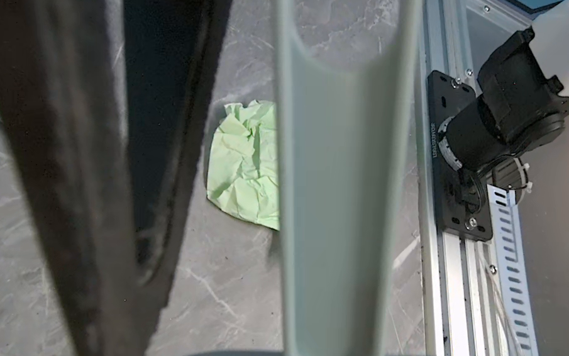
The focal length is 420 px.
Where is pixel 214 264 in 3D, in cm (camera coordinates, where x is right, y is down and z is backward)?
(-5.0, 6.1, -31.8)

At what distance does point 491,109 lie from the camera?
38.7 cm

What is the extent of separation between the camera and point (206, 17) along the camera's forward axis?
0.080 meters

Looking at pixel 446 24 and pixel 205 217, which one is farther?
pixel 446 24

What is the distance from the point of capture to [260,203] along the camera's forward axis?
33.9 centimetres

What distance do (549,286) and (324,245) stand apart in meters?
0.481

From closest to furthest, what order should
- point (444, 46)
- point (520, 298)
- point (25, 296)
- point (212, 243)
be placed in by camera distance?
point (25, 296), point (212, 243), point (520, 298), point (444, 46)

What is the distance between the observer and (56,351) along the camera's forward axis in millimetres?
263

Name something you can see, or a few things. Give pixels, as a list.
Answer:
- pale blue-grey hand brush (343, 172)

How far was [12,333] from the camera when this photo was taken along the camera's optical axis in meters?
0.260

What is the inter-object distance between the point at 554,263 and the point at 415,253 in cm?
20.2

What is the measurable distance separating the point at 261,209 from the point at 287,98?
284 mm

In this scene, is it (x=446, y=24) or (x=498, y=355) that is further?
(x=446, y=24)

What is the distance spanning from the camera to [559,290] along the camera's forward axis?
43.9cm

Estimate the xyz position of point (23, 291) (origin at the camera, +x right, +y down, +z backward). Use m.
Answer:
(-0.156, 0.066, -0.271)

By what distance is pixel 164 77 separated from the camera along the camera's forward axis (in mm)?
76

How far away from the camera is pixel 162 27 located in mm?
79

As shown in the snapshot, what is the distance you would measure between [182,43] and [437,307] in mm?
359
